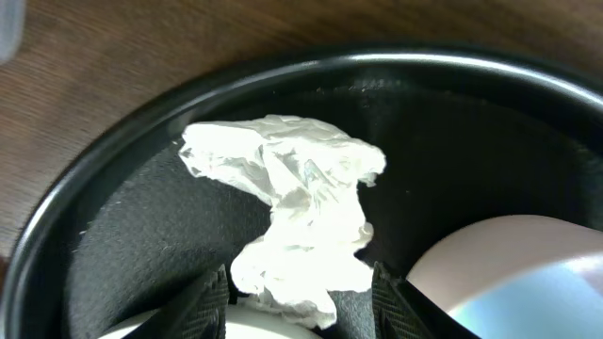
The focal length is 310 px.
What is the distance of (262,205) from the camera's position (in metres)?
0.140

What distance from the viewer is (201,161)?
5.12 inches

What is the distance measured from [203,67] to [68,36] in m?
0.055

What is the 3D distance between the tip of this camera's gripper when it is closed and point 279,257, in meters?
0.039

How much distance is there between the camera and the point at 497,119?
0.126 metres

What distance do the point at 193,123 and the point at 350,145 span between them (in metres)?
0.062

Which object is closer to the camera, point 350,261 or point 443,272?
point 443,272

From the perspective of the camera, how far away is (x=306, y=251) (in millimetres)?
132

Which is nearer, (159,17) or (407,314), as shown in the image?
(407,314)

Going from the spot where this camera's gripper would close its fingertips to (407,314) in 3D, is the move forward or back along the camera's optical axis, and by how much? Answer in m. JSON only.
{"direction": "back", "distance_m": 0.030}

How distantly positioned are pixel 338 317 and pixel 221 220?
0.253ft

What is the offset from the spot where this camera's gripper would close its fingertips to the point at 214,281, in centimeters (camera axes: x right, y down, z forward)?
(-2.2, -0.4, -1.5)

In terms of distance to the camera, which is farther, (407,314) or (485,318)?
(485,318)

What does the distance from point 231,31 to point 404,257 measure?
0.420 ft

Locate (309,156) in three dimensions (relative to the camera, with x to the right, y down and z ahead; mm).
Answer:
(3, -5, 121)

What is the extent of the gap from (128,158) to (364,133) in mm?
99

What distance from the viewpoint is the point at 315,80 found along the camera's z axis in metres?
0.114

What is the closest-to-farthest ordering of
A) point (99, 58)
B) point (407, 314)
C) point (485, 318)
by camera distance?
point (407, 314)
point (485, 318)
point (99, 58)

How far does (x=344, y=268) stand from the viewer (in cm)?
13.8

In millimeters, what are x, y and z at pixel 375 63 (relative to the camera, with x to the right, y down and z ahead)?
(25, -37, 107)

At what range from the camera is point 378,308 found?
0.088 metres

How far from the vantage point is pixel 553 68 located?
105mm

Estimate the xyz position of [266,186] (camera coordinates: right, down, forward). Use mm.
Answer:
(-15, 7, 129)

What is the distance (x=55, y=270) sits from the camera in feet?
0.478

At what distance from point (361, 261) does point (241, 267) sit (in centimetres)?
5.7

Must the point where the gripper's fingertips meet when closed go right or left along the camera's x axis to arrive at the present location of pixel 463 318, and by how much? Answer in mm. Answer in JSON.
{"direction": "right", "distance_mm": 55}

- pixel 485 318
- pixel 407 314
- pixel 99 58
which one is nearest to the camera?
pixel 407 314
